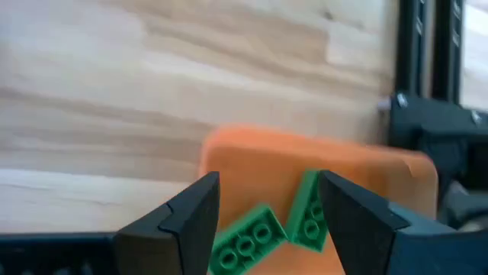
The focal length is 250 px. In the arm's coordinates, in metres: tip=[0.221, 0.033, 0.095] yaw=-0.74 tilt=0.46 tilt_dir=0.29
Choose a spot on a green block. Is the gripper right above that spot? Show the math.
Green block: at (252, 237)
Spot straight below the gripper: (228, 163)
Offset right in the picture ≈ 0.013 m
Offset up in the picture ≈ -0.054 m
Picture right, in the arm's axes = (cos(yaw), sin(yaw)) = (cos(-0.74), sin(-0.74)) = (0.738, -0.674)
Picture up, in the arm's axes = (-sin(yaw), cos(yaw)) = (0.674, 0.738)
Move = offset right × picture right + offset up × picture up = 0.013 × (0.738, -0.674) + (-0.054) × (0.674, 0.738) = (-0.027, -0.049) m
New position = tip + move = (0.221, 0.033) + (-0.027, -0.049) = (0.194, -0.016) m
Distance to move = √((-0.027)² + (-0.049)²) = 0.056 m
Lined up (within 0.02 m)? 0.056 ≥ 0.02, so no
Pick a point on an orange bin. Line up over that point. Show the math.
Orange bin: at (377, 167)
Spot straight below the gripper: (228, 163)
Offset right in the picture ≈ 0.148 m
Offset up in the picture ≈ -0.005 m
Picture right, in the arm's axes = (cos(yaw), sin(yaw)) = (cos(-0.74), sin(-0.74)) = (0.738, -0.674)
Picture up, in the arm's axes = (-sin(yaw), cos(yaw)) = (0.674, 0.738)
Move = offset right × picture right + offset up × picture up = 0.148 × (0.738, -0.674) + (-0.005) × (0.674, 0.738) = (0.106, -0.103) m
New position = tip + move = (0.221, 0.033) + (0.106, -0.103) = (0.327, -0.070) m
Distance to move = √(0.106² + (-0.103)²) = 0.148 m
Lined up already (within 0.02 m)? 0.148 ≥ 0.02, so no
